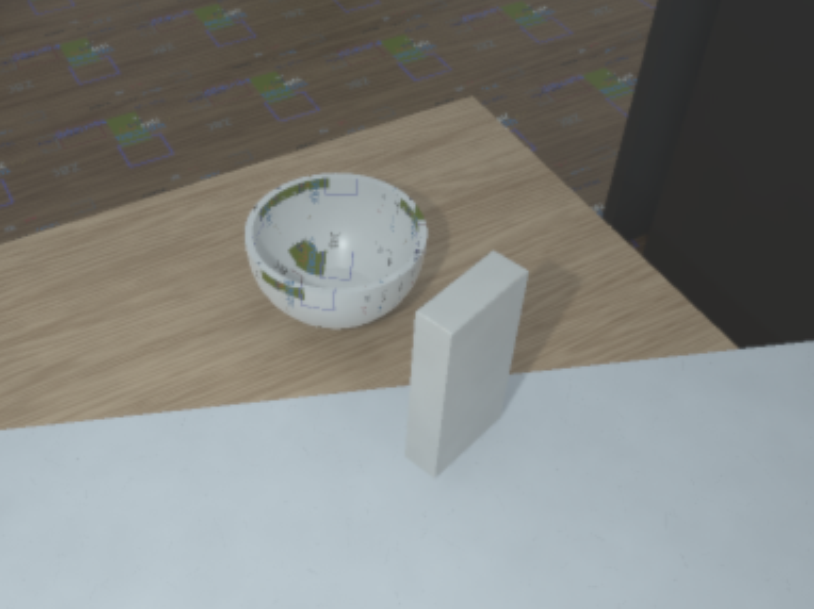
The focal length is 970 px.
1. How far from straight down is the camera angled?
45°
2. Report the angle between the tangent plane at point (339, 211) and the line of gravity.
19°
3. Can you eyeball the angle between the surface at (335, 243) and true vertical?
42°
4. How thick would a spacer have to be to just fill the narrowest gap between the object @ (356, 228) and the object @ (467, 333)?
0.067 meters
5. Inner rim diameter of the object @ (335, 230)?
0.112 meters
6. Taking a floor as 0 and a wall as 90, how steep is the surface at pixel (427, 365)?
90°
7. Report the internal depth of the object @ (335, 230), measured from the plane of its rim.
0.060 meters
